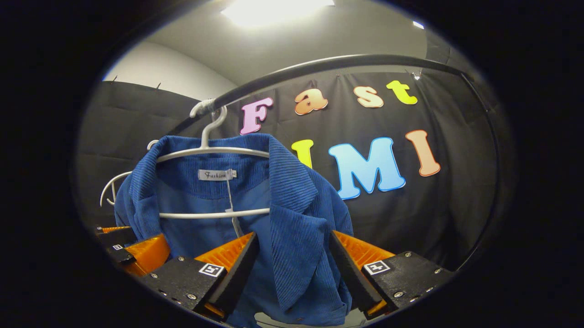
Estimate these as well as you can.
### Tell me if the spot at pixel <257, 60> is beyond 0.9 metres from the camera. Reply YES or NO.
YES

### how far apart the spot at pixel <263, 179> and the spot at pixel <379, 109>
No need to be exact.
0.88 metres

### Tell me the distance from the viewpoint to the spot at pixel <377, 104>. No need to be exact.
0.73 metres

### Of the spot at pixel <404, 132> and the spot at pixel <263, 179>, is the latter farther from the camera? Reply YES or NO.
NO

